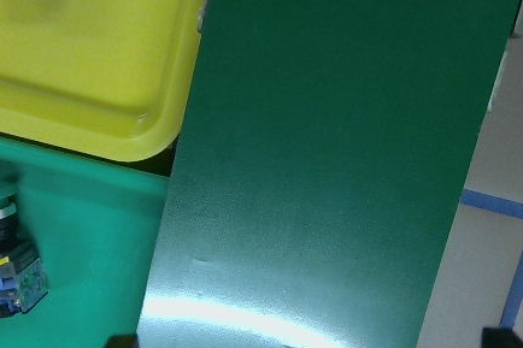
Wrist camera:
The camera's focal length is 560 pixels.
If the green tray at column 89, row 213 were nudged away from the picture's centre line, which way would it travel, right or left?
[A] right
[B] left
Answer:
[B]
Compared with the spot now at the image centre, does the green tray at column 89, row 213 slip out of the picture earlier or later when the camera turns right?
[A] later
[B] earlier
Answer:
[B]
